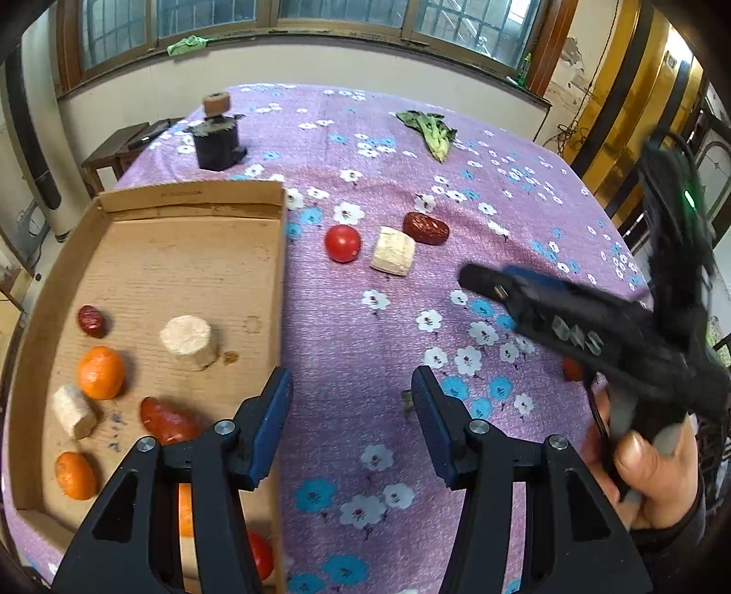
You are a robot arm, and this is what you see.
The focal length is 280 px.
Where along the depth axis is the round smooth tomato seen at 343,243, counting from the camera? Somewhere near 21.7 cm.
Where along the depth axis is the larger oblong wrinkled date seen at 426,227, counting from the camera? Somewhere near 23.9 cm.
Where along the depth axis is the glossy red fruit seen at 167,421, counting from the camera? Somewhere near 11.4 cm.
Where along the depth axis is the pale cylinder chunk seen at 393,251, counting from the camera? Somewhere near 21.1 cm.
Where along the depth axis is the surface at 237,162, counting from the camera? Somewhere near 29.6 cm.
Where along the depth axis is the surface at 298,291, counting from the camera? Somewhere near 21.0 cm.
